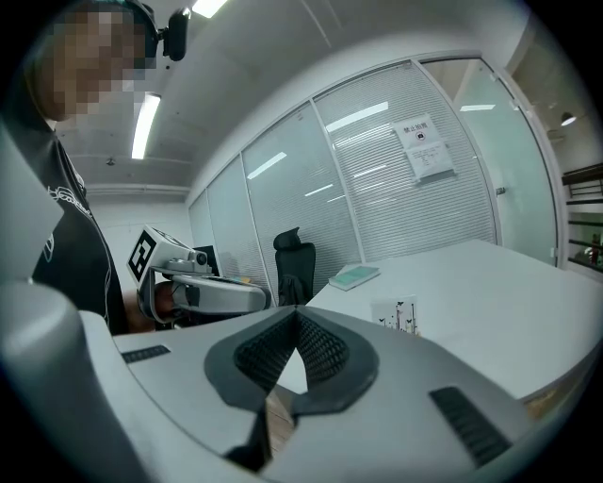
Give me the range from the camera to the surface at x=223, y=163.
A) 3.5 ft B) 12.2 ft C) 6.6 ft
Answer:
C
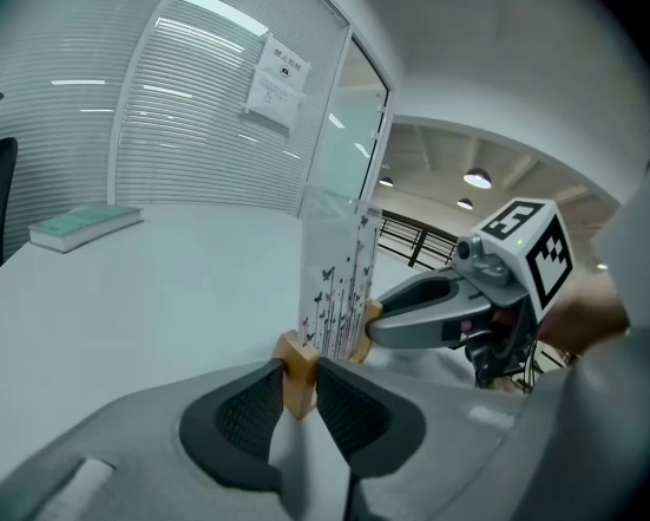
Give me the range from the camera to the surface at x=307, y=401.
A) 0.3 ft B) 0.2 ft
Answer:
A
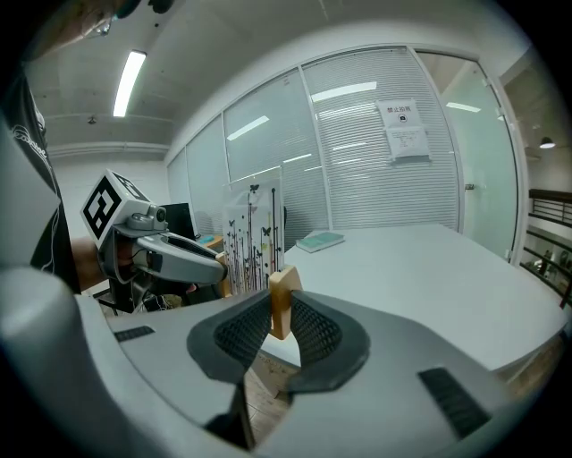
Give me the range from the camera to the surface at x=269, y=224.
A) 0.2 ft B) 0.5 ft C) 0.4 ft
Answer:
C
